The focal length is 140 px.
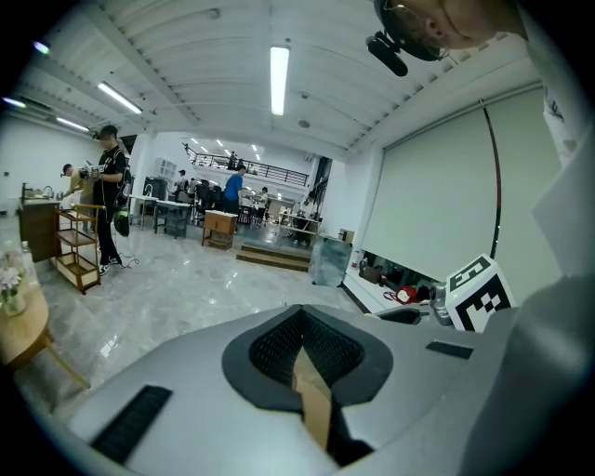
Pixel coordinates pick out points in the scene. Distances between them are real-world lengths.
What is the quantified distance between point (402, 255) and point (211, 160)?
5.439 metres

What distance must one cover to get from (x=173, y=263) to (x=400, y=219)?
3.112 m

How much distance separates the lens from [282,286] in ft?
6.232

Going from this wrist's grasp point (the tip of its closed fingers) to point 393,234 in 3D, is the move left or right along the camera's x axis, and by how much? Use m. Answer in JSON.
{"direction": "right", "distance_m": 1.226}

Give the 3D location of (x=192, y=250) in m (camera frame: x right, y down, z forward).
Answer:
(-1.935, 0.253, 2.227)

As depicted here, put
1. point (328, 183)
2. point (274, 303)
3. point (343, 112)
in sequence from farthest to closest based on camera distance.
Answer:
point (328, 183), point (343, 112), point (274, 303)

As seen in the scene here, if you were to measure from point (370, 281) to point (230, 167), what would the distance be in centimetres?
485.4

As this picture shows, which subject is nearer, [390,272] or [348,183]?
[390,272]

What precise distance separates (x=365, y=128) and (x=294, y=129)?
1.447 metres

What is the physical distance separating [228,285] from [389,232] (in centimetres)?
217.9

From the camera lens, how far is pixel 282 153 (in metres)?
4.008

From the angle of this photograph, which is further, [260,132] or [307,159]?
[307,159]

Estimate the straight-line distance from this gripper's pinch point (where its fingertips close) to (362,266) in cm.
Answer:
201.2

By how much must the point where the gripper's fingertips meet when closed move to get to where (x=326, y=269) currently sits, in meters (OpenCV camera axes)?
(0.442, 0.460, 2.060)

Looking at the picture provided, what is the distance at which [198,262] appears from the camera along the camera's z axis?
1.877 m

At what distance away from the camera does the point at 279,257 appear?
111.58 inches

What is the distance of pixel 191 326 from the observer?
2.711ft

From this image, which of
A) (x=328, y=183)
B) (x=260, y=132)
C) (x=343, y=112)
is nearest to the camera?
(x=343, y=112)

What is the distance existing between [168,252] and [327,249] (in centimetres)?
260.0

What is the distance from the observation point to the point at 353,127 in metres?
2.067

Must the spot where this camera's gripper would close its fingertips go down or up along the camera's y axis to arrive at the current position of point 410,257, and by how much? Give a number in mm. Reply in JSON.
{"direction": "down", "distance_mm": 174}

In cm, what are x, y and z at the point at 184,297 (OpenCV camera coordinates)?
(-111.8, 59.4, 109.8)

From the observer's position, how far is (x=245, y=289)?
160.1cm

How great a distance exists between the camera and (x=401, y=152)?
160.3cm

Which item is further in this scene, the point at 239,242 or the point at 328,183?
the point at 328,183

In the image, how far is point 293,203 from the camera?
4.629 metres

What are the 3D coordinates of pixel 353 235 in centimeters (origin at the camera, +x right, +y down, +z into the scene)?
(91.3, -1.9, 222.8)
